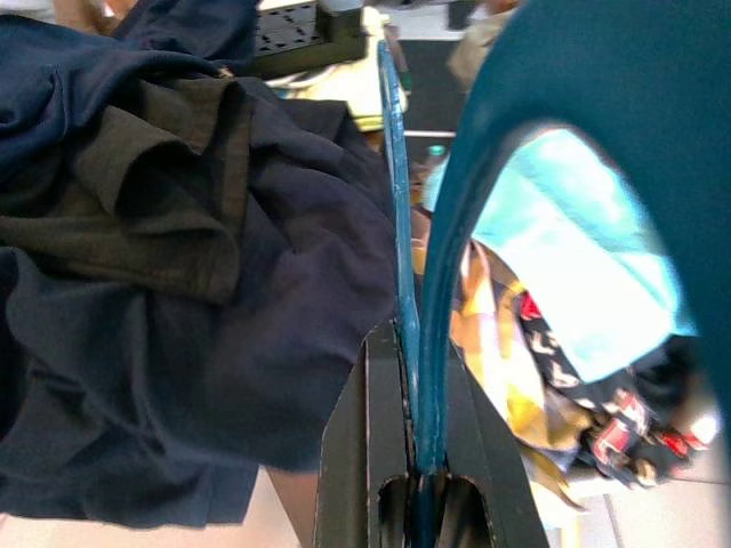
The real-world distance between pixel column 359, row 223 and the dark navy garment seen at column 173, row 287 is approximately 11.5 cm.
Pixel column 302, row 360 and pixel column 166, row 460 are 7.1 cm apart.
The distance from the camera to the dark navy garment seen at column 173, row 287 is 21.4 cm.
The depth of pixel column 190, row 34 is 39.3 cm.
